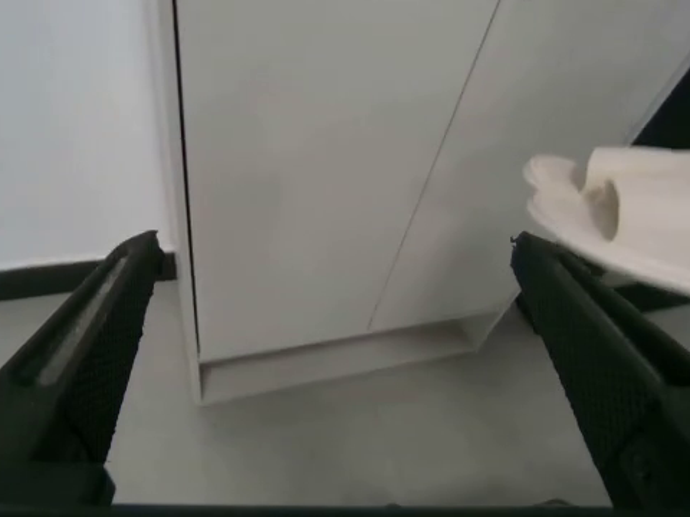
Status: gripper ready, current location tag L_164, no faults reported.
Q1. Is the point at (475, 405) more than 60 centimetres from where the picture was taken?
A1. Yes

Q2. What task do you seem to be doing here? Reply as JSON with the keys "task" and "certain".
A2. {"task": "possibly approaching the cabinet doors with the gripper open, though the exact task isn't clear", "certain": false}

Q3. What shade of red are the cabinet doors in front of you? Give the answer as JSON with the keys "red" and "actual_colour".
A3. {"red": false, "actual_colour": "white or pale grey"}

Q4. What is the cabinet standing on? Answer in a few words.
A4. The light grey floor

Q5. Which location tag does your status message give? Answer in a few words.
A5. L_164

